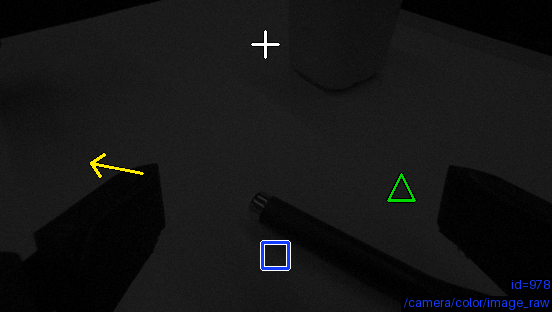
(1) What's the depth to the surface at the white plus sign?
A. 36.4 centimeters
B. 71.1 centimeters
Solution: A
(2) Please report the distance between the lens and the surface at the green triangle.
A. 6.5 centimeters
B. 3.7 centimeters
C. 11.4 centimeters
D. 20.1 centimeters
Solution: D
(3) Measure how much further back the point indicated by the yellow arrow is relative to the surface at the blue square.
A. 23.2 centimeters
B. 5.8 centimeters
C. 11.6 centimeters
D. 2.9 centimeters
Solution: B
